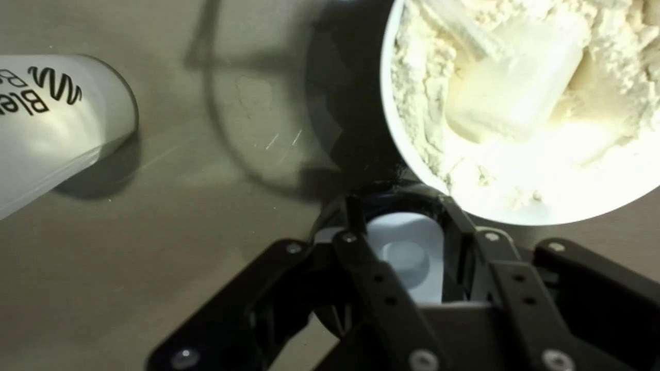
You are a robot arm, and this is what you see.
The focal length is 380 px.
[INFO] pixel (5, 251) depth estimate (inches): 13
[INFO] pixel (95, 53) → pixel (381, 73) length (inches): 8
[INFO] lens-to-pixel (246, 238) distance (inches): 12
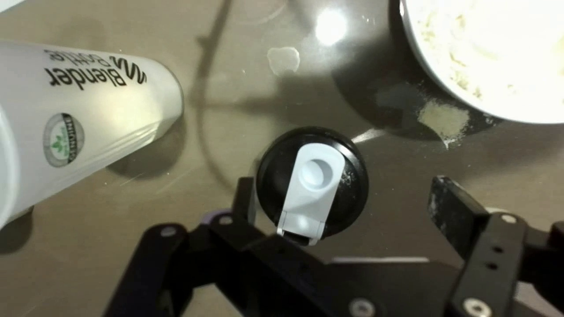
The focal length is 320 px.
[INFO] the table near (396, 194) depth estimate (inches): 11
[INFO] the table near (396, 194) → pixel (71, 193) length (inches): 12
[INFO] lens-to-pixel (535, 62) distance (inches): 7
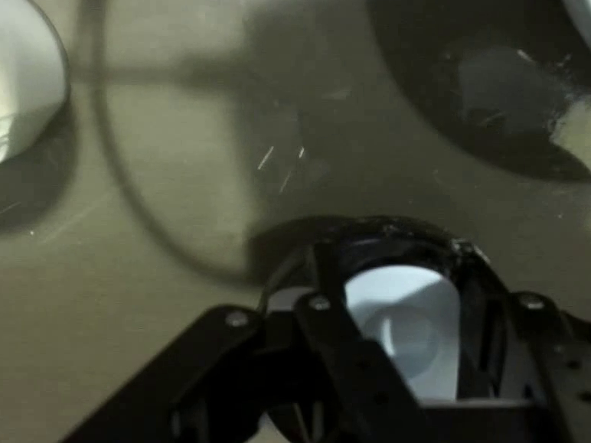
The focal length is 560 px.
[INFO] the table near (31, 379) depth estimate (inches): 11
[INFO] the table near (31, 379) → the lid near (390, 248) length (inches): 9
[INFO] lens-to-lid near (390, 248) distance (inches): 7
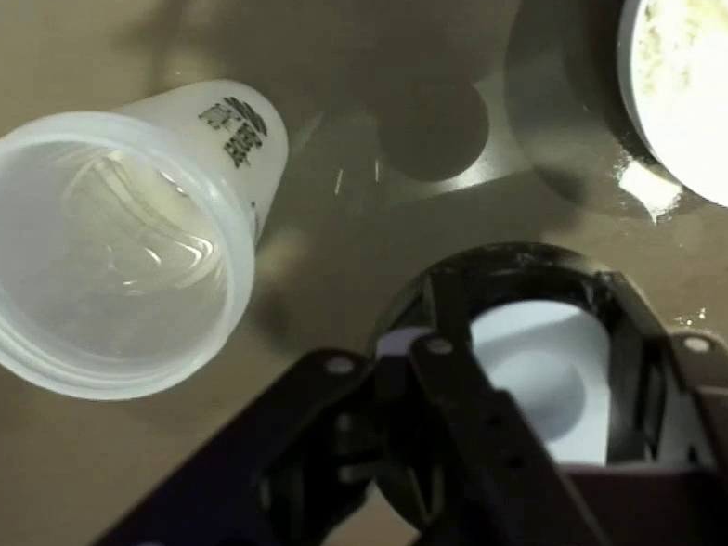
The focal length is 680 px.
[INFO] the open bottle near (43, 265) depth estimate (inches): 9
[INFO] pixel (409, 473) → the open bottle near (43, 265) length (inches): 6
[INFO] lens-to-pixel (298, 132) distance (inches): 15
